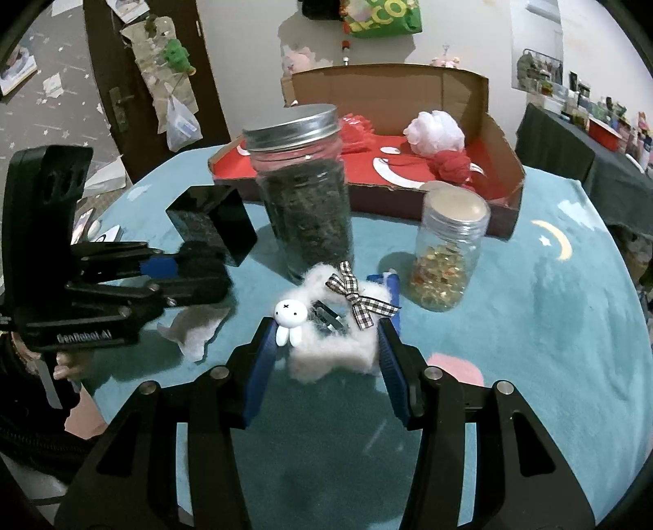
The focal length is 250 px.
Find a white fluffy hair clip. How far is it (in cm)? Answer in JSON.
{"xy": [316, 354], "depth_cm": 10.3}
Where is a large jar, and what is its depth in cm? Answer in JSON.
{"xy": [293, 146], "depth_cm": 11.4}
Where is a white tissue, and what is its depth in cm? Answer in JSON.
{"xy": [432, 133], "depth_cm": 29.7}
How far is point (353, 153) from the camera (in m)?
0.359
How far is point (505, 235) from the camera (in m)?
0.197
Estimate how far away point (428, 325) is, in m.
0.158
